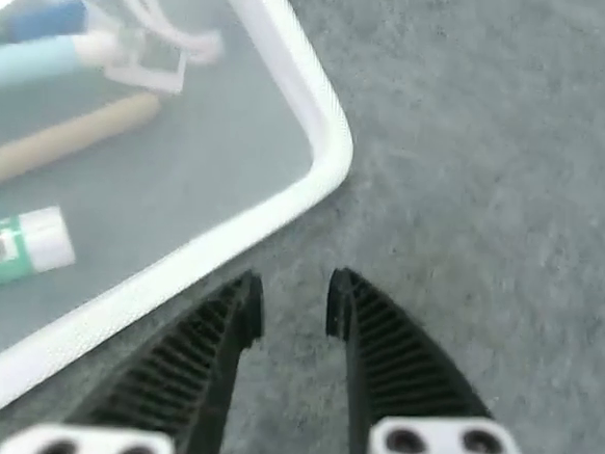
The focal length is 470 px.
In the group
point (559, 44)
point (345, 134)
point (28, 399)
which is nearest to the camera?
point (28, 399)

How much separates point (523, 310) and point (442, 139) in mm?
91

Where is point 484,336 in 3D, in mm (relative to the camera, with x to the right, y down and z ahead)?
(82, 49, 215)

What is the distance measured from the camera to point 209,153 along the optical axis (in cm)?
19.3

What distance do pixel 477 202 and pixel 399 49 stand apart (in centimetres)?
8.8

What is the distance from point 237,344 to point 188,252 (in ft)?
0.230

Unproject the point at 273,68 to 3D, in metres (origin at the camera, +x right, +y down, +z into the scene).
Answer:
(-0.013, -0.073, 0.215)

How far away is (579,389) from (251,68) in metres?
0.214

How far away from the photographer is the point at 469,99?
0.827 ft

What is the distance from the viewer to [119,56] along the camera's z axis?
0.190 m

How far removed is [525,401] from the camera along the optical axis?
0.700 ft

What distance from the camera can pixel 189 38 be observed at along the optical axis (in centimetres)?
20.4

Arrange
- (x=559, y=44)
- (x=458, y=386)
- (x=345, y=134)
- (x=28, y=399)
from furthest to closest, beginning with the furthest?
(x=559, y=44), (x=345, y=134), (x=28, y=399), (x=458, y=386)

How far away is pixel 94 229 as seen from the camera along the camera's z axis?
0.557 feet

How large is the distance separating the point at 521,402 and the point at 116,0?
0.247 metres

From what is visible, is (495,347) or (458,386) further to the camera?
(495,347)

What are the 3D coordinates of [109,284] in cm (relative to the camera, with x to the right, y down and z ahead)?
(-6.8, 2.0, 16.7)

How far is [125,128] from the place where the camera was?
0.601 ft

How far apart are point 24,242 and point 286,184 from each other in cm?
9.9

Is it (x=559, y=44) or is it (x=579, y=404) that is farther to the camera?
(x=559, y=44)

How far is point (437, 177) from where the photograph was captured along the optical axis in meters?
0.230

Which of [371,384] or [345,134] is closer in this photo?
[371,384]

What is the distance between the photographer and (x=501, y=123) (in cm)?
25.5
